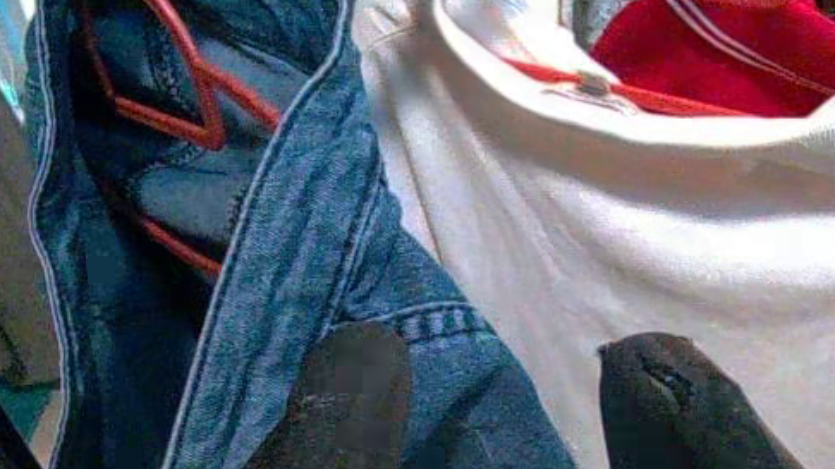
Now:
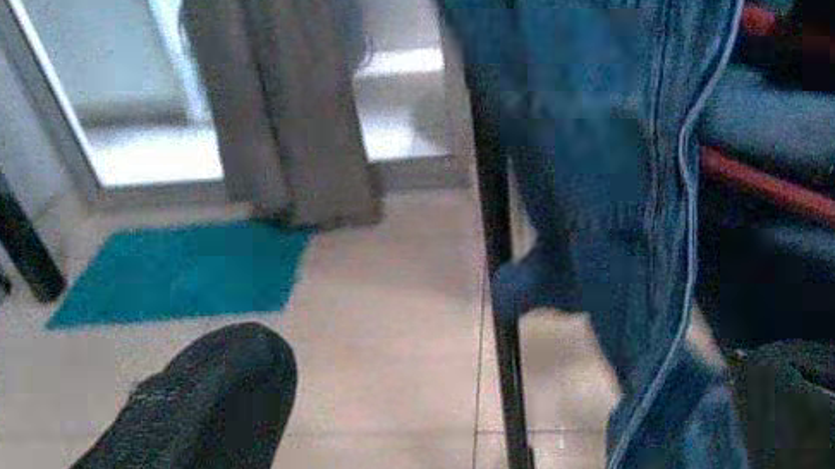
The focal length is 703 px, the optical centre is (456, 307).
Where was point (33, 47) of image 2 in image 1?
out of view
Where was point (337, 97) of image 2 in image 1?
hidden
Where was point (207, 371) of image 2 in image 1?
on the gripper
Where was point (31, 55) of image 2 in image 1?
out of view
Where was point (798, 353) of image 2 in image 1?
on the gripper
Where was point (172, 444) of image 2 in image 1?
on the gripper
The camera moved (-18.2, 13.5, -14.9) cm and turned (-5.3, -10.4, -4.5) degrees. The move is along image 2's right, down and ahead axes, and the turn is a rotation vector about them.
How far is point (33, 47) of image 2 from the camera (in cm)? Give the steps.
Same point in image 1: out of view, so can't triangulate
Depth by eye ~ 141.5 cm
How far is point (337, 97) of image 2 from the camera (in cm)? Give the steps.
Same point in image 1: hidden, so can't triangulate
Depth by eye ~ 124.6 cm
